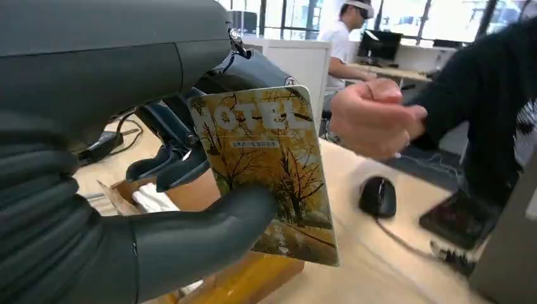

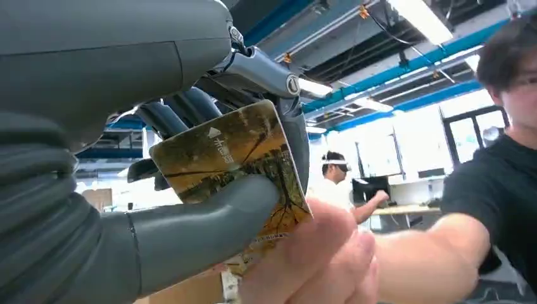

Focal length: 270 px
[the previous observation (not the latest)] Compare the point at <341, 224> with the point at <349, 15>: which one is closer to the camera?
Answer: The point at <341, 224>
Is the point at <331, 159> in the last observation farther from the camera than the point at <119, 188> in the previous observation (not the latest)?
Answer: Yes
